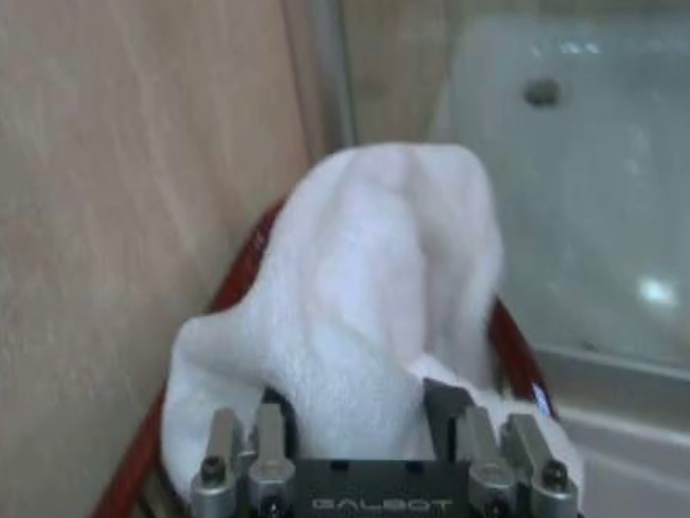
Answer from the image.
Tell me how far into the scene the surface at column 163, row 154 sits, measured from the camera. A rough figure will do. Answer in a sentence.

The camera sees the surface at column 163, row 154 at a depth of 33 cm.

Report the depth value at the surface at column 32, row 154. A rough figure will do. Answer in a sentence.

In camera coordinates, the surface at column 32, row 154 has a depth of 25 cm.

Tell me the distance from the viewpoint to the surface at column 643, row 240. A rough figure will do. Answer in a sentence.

The estimated depth of the surface at column 643, row 240 from the camera is 48 cm.

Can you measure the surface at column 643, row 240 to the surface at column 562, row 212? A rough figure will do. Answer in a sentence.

The real-world distance between the surface at column 643, row 240 and the surface at column 562, row 212 is approximately 7 cm.

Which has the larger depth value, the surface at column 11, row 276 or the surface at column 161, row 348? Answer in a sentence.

Of the surface at column 11, row 276 and the surface at column 161, row 348, the camera is farther from the surface at column 161, row 348.

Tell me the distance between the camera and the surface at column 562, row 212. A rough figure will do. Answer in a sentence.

In this image, the depth of the surface at column 562, row 212 is roughly 49 cm.

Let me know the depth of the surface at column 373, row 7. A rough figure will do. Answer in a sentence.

Looking through the camera, the surface at column 373, row 7 is about 45 cm away.

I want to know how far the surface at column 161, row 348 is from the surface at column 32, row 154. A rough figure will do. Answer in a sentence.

The 3D distance between the surface at column 161, row 348 and the surface at column 32, row 154 comes to 13 cm.

